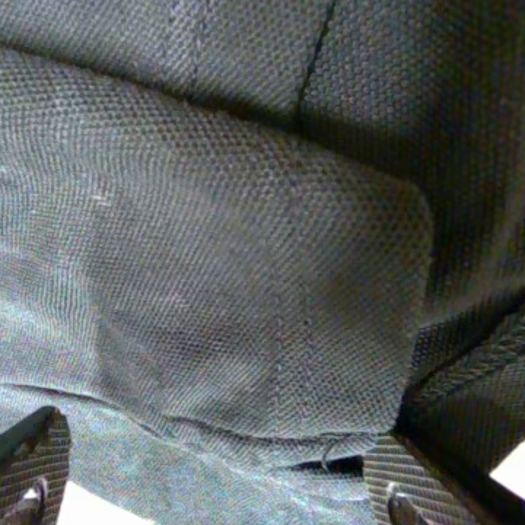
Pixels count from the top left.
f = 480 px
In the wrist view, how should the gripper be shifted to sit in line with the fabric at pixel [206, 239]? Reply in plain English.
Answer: 0.001 m to the left and 0.044 m up should do it.
